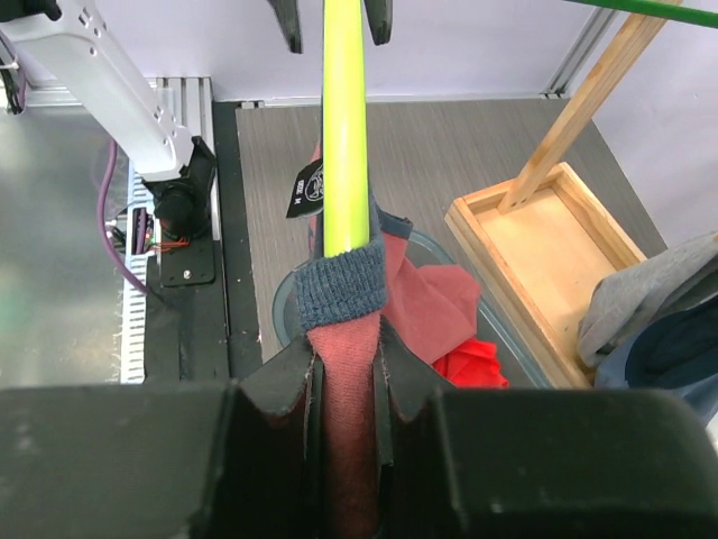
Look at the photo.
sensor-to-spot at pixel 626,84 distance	0.80 meters.
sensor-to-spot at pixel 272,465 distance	0.05 meters.
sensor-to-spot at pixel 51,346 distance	0.53 meters.
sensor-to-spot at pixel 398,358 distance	0.10 meters.
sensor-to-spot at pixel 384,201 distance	0.71 meters.
